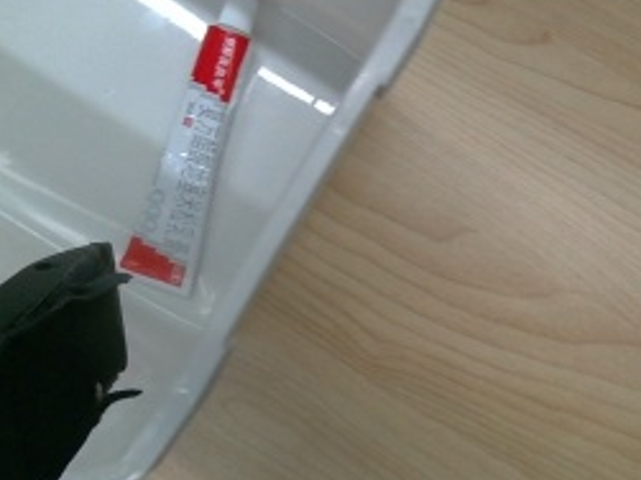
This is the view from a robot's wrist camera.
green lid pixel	Green lid not found
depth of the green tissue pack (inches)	Not found
tube (x, y)	(190, 167)
